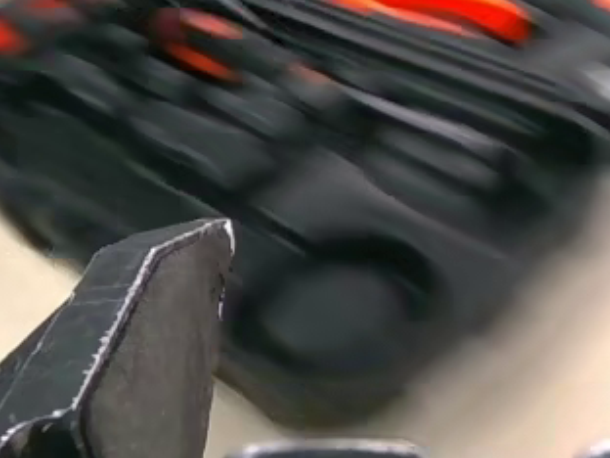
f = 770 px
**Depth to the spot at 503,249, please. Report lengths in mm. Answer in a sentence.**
The spot at 503,249 appears at a camera distance of 208 mm.

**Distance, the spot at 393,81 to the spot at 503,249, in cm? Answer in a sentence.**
The actual distance between the spot at 393,81 and the spot at 503,249 is close to 10.5 cm.

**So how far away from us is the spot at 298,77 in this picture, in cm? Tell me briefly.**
The spot at 298,77 is at a depth of 30.4 cm.

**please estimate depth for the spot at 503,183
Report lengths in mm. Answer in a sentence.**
The spot at 503,183 has a depth from the camera of 244 mm.

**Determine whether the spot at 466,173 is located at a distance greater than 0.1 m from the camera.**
yes

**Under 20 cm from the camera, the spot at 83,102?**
no

